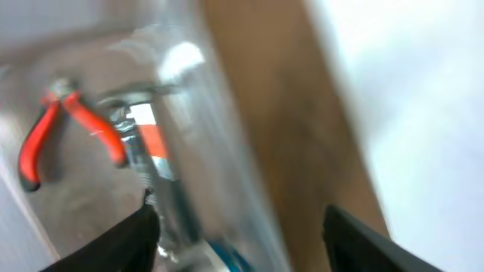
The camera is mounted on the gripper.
pixel of the pliers: (95, 124)
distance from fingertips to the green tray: not in this picture
